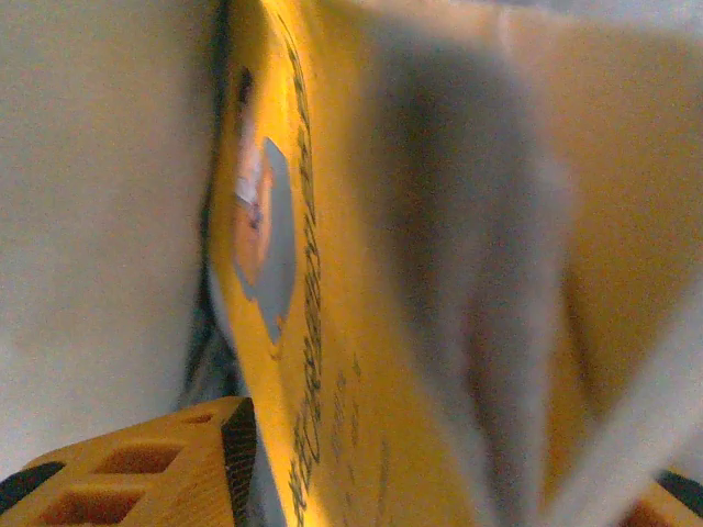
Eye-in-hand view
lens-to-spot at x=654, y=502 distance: 5.5 centimetres
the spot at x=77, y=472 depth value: 6.2 centimetres
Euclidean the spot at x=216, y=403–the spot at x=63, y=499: 3.1 centimetres
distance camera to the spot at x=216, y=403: 8.6 centimetres
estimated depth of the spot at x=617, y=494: 5.9 centimetres
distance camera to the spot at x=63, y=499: 5.7 centimetres
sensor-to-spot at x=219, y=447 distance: 7.2 centimetres
